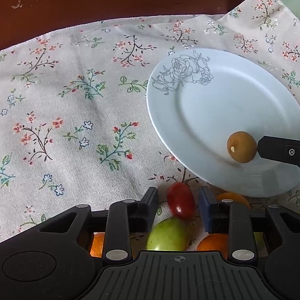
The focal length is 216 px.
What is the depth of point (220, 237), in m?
0.140
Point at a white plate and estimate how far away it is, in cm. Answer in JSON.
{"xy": [218, 102], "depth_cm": 23.7}
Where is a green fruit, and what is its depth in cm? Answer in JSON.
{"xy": [169, 234], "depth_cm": 13.4}
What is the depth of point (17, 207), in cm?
13.1
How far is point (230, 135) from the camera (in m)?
0.218
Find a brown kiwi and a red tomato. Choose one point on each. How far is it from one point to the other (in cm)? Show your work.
Brown kiwi: at (241, 146), depth ~ 18.9 cm
Red tomato: at (180, 200), depth ~ 14.9 cm
Difference across the image ~ 6.6 cm
Depth difference = 18.9 - 14.9 = 4.0 cm
Distance = sqrt(difference across the image**2 + depth difference**2) = sqrt(6.6**2 + 4.0**2) = 7.7 cm
